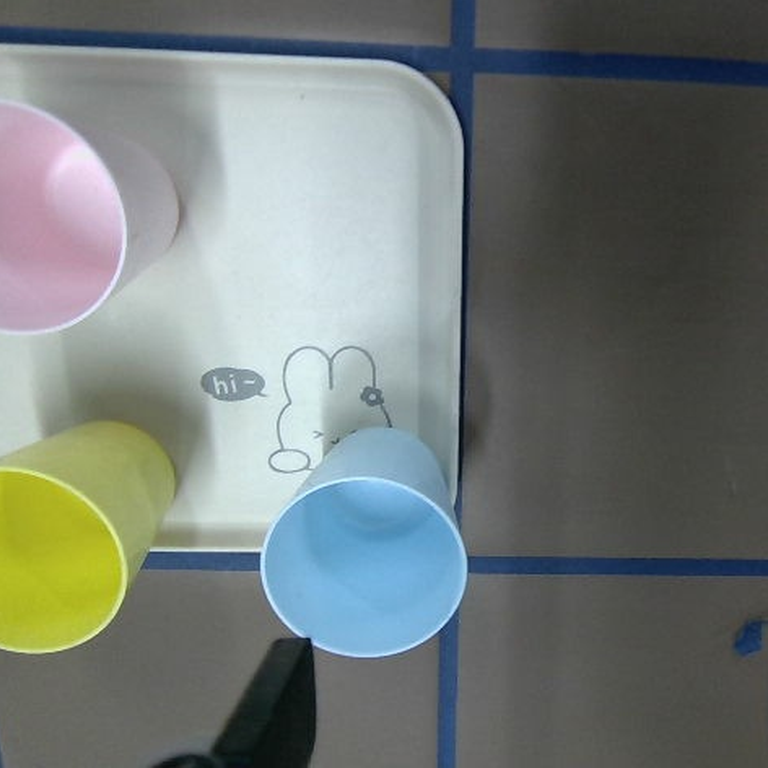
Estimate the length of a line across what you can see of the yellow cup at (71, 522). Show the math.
Actual size ≈ 8.8 cm
Edge pixels: (71, 428), (71, 646)
Size in the image = 646 - 428 = 218 px
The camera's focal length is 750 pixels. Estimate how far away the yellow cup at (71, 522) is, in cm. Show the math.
Depth = focal length · actual size / size in the image = 750 · 8.8 / 218 = 30.3 cm
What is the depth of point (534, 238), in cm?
33.6
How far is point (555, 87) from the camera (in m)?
0.318
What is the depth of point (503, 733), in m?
0.412
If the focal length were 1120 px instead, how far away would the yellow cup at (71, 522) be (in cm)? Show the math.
Depth = focal length · actual size / size in the image = 1120 · 8.8 / 218 = 45.2 cm
